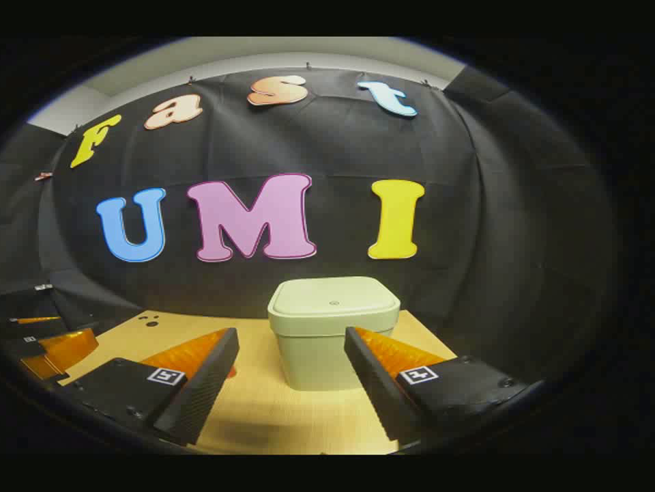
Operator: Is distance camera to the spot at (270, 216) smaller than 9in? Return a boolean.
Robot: False
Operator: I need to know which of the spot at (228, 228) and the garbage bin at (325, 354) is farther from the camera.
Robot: The spot at (228, 228) is deeper.
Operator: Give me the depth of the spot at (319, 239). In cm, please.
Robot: The camera is 60.8cm from the spot at (319, 239).
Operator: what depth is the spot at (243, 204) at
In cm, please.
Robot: Depth: 53.4cm.
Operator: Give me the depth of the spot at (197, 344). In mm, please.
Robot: Around 92mm.
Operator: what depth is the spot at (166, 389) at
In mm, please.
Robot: Roughly 39mm.
